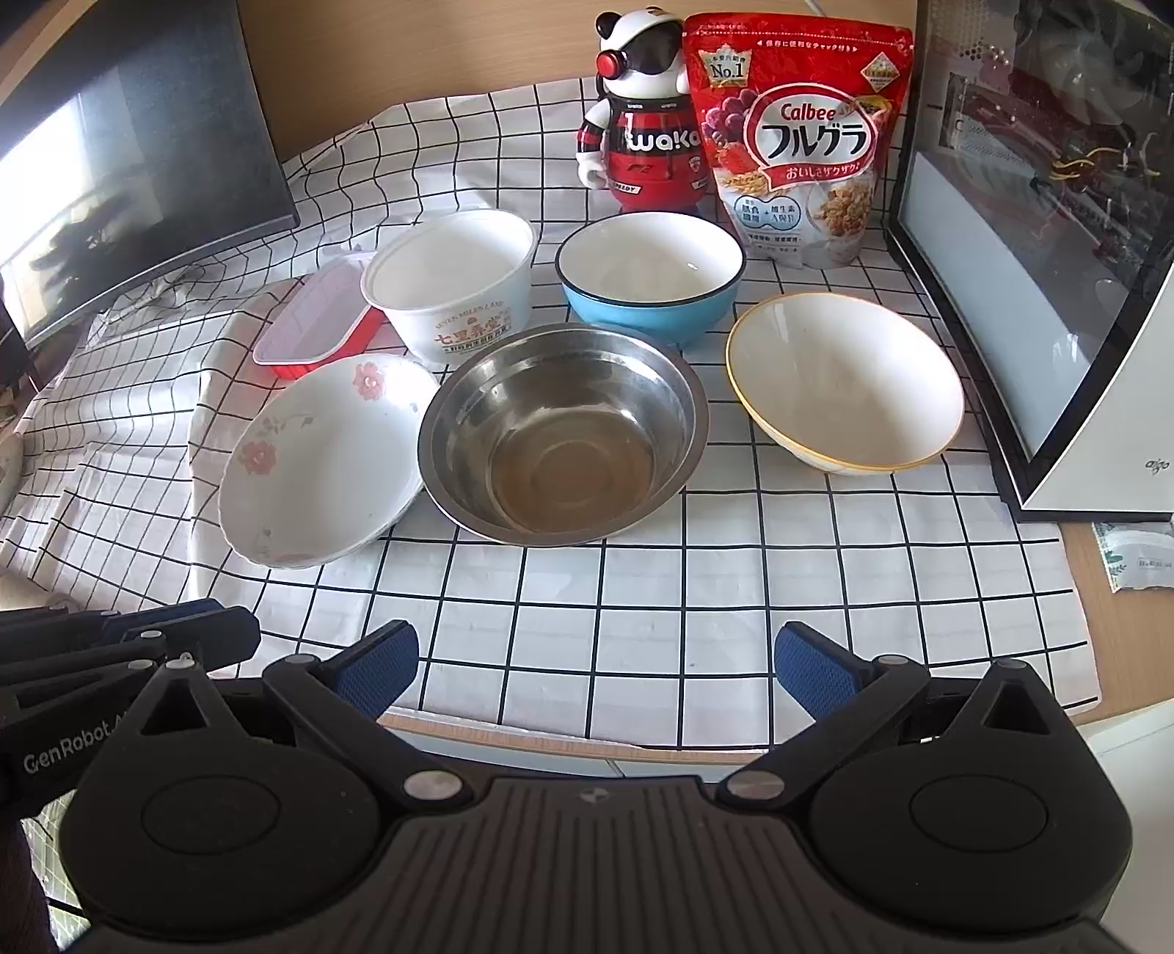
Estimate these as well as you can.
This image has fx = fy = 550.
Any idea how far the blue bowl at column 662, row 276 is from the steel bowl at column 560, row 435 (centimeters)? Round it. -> 16 centimeters
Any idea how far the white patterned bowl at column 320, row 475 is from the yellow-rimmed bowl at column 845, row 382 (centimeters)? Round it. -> 39 centimeters
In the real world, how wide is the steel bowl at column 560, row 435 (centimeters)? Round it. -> 17 centimeters
